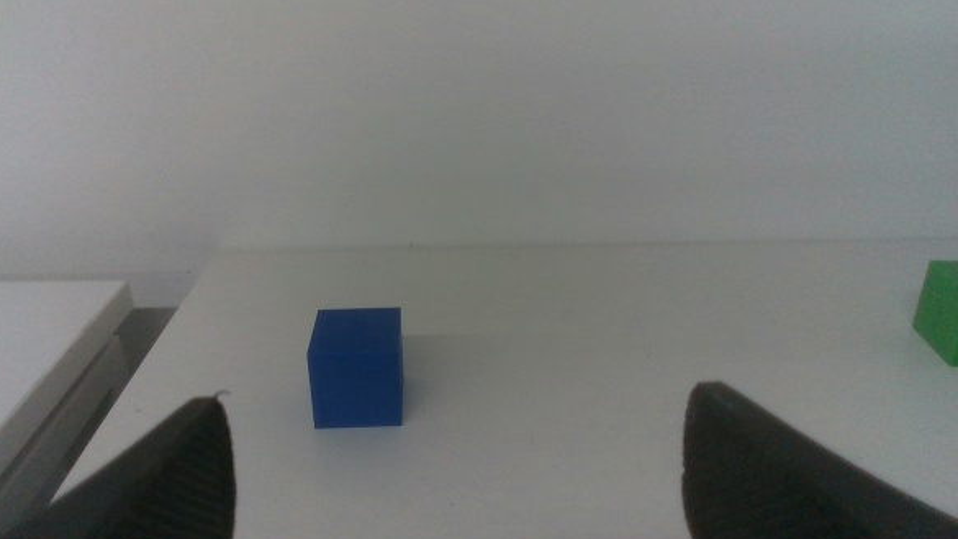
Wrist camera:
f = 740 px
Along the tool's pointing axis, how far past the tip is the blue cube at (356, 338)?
approx. 272 millimetres
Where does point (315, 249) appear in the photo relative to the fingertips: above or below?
above
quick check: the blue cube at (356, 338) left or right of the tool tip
left
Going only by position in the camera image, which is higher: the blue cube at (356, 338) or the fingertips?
the blue cube at (356, 338)
